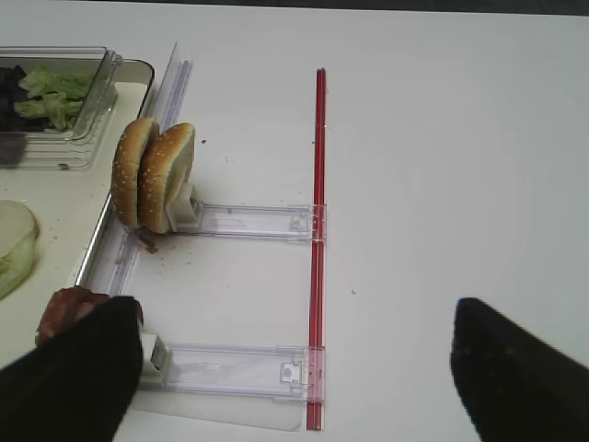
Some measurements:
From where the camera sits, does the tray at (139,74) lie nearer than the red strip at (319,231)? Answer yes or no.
no
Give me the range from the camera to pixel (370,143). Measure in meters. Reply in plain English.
Along the camera's viewing axis, pixel (370,143) is 0.470 meters out.
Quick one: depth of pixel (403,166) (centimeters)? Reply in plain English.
The depth of pixel (403,166) is 45.1 centimeters.
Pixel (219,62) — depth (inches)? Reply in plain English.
Pixel (219,62) appears at a camera distance of 21.7 inches.
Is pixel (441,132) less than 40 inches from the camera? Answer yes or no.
yes
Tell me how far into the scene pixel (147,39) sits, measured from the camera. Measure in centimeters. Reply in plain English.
The camera sees pixel (147,39) at a depth of 57.9 centimeters.
